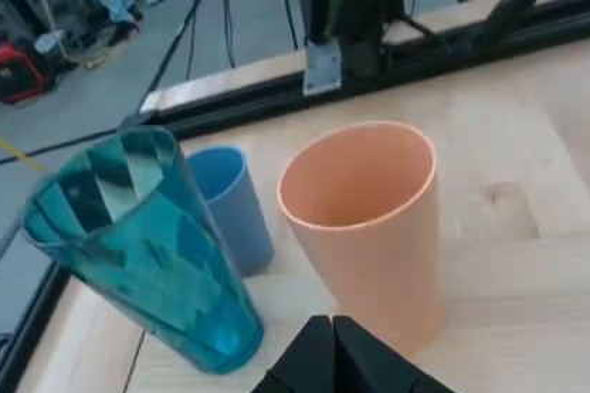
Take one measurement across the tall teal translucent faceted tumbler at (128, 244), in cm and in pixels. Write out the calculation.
Actual size: about 13.4 cm
Edges: (84, 150), (179, 352)
Size in pixels = sqrt((179 - 84)^2 + (352 - 150)^2) = 223 px
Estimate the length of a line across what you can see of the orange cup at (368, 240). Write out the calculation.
Actual size: about 6.7 cm
Edges: (300, 243), (437, 237)
Size in pixels = sqrt((437 - 300)^2 + (243 - 237)^2) = 137 px
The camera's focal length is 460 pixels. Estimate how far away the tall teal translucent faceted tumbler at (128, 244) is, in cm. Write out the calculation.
Distance from the camera = focal length * actual size / size in pixels = 460 * 13.4 / 223 = 27.6 cm
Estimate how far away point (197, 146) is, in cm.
63.0
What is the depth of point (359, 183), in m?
0.256
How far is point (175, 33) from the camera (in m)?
3.676
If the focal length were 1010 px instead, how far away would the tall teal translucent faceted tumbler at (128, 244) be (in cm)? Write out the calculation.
Distance from the camera = focal length * actual size / size in pixels = 1010 * 13.4 / 223 = 60.7 cm
